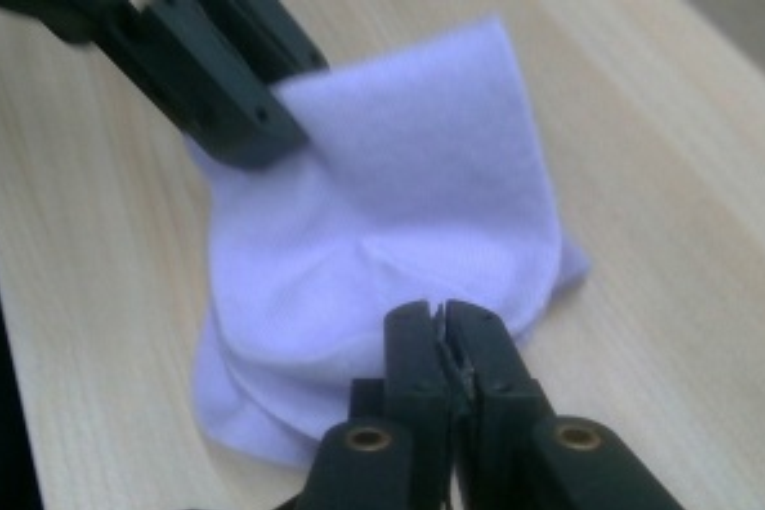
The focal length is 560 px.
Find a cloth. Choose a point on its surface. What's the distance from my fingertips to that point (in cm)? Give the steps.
Where the fingertips would meet: at (429, 341), depth ≈ 11.2 cm
Cloth: at (400, 215), depth ≈ 11.3 cm
Forward = object depth - fingertip depth = 11.3 - 11.2 = 0.1 cm
Right of the fingertips ≈ -0.6 cm
Down from the fingertips ≈ -2.5 cm
Straight-line distance = sqrt(forward^2 + right^2 + down^2) = sqrt(0.1^2 + (-0.6)^2 + (-2.5)^2) = 2.6 cm
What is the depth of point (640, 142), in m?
0.16
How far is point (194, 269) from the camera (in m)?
0.16
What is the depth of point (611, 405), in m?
0.13
